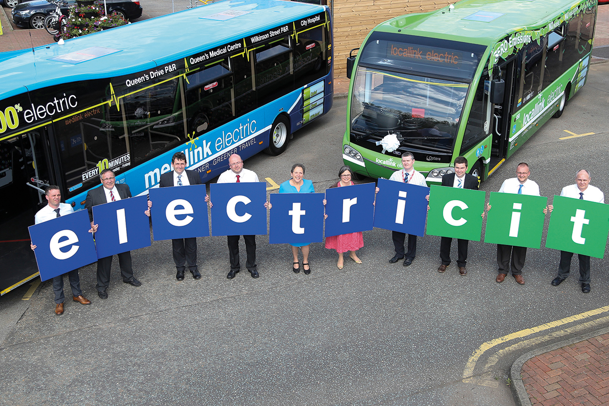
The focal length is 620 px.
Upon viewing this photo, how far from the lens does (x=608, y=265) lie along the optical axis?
9.31 meters

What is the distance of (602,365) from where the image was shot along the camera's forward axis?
7.05 m

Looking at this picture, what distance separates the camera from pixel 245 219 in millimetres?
8853

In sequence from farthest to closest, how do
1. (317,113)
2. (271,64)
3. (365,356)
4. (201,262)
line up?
(317,113) > (271,64) > (201,262) > (365,356)

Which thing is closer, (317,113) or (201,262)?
(201,262)

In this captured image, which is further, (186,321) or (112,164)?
(112,164)

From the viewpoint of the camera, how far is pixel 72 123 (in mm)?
8856

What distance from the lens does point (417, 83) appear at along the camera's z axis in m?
10.5

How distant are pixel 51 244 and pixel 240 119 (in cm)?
515

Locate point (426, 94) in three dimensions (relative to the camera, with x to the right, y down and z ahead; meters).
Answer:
(2.06, -1.83, 10.45)

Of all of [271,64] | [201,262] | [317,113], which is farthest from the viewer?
[317,113]

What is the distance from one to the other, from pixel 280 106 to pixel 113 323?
6676 mm

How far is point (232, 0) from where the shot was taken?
14.9 m

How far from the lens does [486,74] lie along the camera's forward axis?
10336mm

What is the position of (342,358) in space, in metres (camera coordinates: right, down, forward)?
(0.46, 1.84, 7.38)

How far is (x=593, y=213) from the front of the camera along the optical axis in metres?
8.13

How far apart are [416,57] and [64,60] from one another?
18.6 feet

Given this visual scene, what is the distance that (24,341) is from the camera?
25.7 ft

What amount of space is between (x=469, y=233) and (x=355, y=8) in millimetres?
11300

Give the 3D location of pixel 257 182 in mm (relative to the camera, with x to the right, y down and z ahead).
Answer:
(-648, -286, 8714)

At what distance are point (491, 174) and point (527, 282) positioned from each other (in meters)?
3.83

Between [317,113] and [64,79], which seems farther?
[317,113]

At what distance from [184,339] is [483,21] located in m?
8.15
